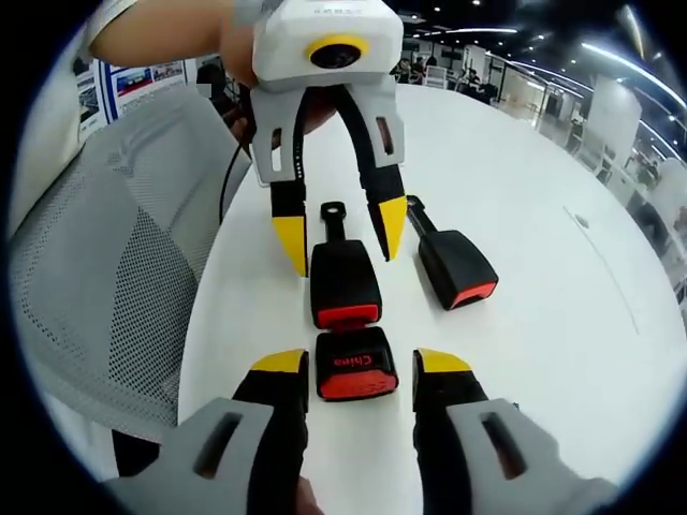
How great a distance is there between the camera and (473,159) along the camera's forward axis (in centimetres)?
37.8

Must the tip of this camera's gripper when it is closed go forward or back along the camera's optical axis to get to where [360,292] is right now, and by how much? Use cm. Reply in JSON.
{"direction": "forward", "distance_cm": 3.4}

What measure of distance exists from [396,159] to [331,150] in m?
0.29

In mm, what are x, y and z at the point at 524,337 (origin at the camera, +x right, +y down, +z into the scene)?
(167, 77, 162)

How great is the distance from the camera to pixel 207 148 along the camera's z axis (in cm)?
27.0

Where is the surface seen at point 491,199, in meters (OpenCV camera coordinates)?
(0.218, -0.091, 0.297)

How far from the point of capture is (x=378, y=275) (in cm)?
21.2

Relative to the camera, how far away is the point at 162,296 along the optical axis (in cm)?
16.6

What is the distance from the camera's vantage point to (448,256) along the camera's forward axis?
185mm

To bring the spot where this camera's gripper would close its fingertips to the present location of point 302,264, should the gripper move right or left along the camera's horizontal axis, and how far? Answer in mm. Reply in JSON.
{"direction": "left", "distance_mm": 37}

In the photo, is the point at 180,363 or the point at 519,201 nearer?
the point at 180,363

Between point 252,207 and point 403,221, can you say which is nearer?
point 403,221

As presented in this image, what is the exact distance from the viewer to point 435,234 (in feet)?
0.68

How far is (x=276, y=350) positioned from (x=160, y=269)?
0.15 meters

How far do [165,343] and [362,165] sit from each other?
0.756ft

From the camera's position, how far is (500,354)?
15.4 centimetres

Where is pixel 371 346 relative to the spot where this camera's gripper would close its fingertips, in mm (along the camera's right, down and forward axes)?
(10, -6, 11)

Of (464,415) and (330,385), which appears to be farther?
(330,385)

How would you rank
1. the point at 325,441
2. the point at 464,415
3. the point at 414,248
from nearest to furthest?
the point at 464,415, the point at 325,441, the point at 414,248

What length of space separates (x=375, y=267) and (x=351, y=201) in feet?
0.36

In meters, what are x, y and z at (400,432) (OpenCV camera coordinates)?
(0.035, 0.121, 0.120)

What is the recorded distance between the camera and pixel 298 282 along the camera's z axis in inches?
8.13

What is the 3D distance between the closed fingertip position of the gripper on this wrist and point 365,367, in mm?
7

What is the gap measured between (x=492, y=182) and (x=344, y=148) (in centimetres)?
27.8

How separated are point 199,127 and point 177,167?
0.296 ft

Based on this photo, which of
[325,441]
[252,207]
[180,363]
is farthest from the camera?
[252,207]

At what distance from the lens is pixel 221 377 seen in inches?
5.61
